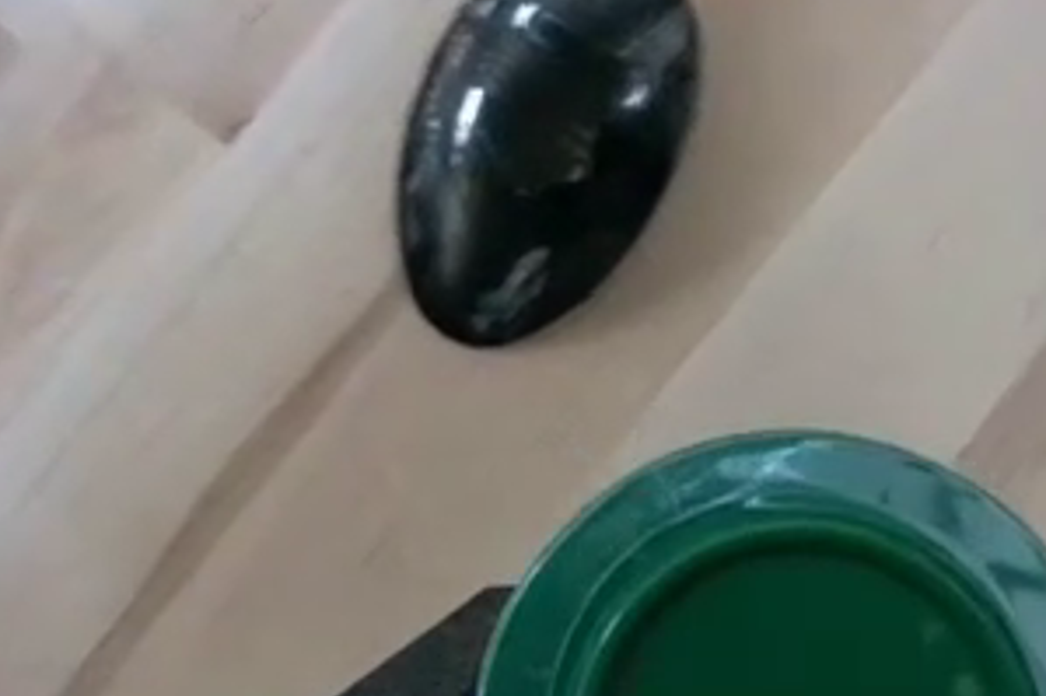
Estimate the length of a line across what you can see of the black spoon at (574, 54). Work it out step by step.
Physical size ≈ 4.1 cm
Opposite edges: (458, 10), (697, 100)
Size in the image = √((697 − 458)² + (100 − 10)²) = 255 px
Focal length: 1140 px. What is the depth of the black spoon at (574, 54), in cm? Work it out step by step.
Depth = focal length × physical size / size in the image = 1140 × 4.1 / 255 = 18.3 cm
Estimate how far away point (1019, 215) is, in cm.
18.4
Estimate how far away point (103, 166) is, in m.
0.199
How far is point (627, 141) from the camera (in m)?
0.177
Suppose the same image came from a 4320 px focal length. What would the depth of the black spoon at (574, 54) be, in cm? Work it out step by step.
Depth = focal length × physical size / size in the image = 4320 × 4.1 / 255 = 69.5 cm
